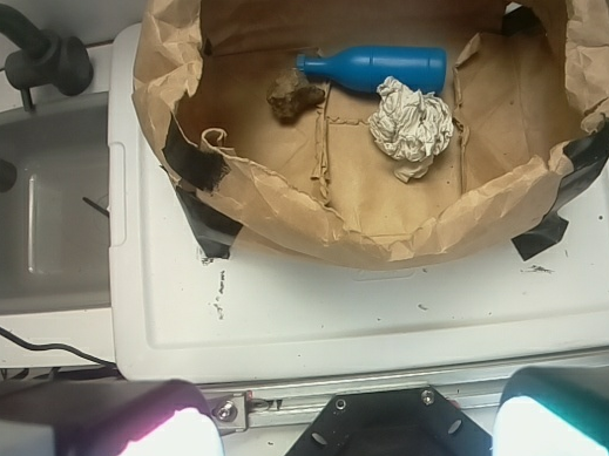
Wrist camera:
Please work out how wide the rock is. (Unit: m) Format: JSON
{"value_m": 0.032}
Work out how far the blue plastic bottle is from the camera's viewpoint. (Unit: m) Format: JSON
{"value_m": 0.272}
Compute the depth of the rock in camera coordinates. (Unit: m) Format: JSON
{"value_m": 0.269}
